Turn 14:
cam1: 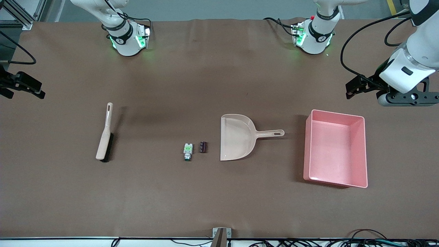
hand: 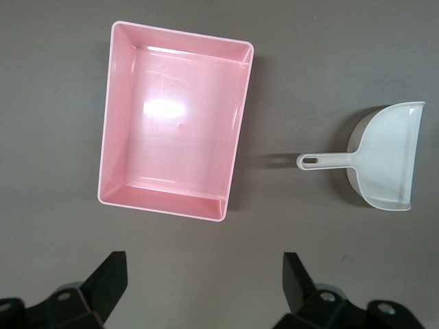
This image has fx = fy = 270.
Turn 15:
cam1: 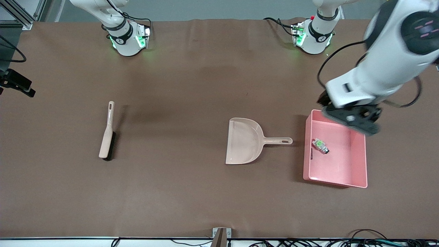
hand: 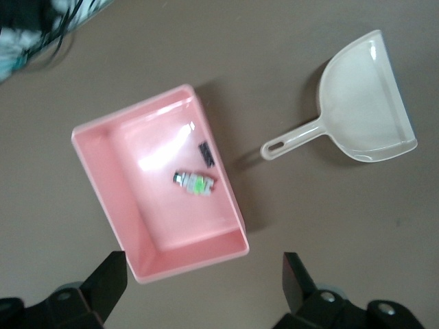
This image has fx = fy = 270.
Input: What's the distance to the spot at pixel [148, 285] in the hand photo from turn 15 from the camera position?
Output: Estimated at 646 millimetres.
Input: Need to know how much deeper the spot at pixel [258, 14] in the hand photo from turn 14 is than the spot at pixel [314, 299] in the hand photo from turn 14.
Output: The spot at pixel [258, 14] in the hand photo from turn 14 is farther by 428 millimetres.
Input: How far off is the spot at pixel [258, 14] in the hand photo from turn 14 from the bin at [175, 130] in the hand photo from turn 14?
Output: Straight line: 289 millimetres.
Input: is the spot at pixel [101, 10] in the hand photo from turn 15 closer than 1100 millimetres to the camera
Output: Yes.
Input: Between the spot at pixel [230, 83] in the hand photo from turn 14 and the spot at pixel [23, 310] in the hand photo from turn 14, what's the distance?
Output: About 514 millimetres, straight-line.
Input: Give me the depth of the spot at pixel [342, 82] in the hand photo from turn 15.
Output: Somewhere near 514 millimetres.
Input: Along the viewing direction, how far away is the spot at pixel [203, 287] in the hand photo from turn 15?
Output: 633 millimetres from the camera.
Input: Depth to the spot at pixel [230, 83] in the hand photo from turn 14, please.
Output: 551 millimetres, roughly.
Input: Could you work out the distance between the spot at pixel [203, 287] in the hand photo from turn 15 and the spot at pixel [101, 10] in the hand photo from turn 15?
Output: 647 millimetres or so.
